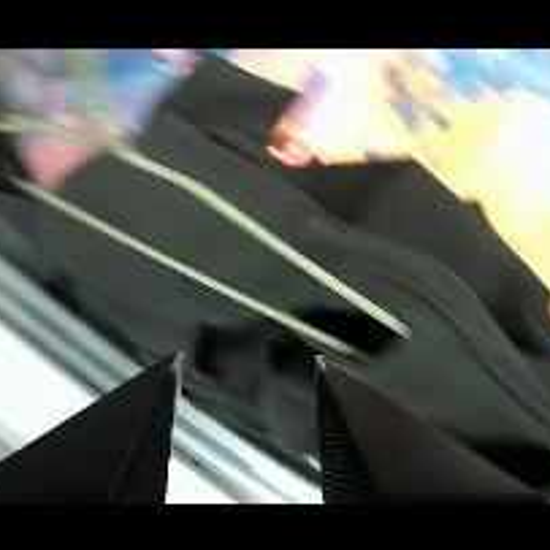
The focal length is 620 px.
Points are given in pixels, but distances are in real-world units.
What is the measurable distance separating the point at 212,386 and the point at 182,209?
13.5cm

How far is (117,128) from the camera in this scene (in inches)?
20.79

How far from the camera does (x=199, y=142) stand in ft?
1.59

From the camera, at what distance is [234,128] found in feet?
1.66

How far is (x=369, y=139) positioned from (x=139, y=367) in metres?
0.26

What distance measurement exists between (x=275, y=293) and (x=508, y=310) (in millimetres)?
183

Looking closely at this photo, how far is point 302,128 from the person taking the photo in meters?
0.51

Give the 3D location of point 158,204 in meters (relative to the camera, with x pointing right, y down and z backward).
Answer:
(-0.088, -0.053, -0.468)

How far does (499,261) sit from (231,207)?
0.674 feet

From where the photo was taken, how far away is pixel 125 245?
1.543ft

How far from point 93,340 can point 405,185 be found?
0.28 m

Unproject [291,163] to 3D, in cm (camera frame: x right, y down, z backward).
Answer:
(1.3, -8.8, -49.9)

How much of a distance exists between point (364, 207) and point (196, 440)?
0.23 meters

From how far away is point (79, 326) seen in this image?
52.6 centimetres

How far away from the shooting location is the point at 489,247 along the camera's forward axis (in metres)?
0.48

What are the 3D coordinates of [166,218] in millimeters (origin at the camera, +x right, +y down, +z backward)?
(-81, -43, -463)

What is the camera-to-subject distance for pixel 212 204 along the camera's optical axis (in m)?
0.45

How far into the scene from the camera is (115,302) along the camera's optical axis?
19.02 inches
